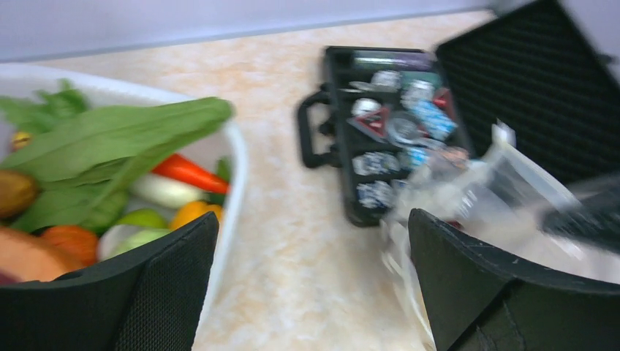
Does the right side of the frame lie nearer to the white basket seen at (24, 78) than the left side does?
No
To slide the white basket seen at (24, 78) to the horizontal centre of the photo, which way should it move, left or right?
Right
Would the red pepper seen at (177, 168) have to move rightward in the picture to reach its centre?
Yes
